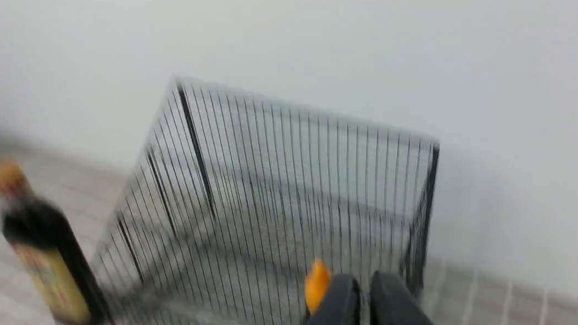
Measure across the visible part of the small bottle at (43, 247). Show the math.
True size ≈ 7.2 cm
Endpoints: (21, 261), (71, 230)
Apparent size = √((71 - 21)² + (261 - 230)²) = 59 px
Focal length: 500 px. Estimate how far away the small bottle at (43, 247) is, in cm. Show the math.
Distance from the camera = focal length × true size / apparent size = 500 × 7.2 / 59 = 61.0 cm
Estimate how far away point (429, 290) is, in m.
0.723
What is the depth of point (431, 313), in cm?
69.3
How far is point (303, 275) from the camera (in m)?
0.756
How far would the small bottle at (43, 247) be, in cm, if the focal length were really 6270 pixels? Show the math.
Distance from the camera = focal length × true size / apparent size = 6270 × 7.2 / 59 = 765.2 cm
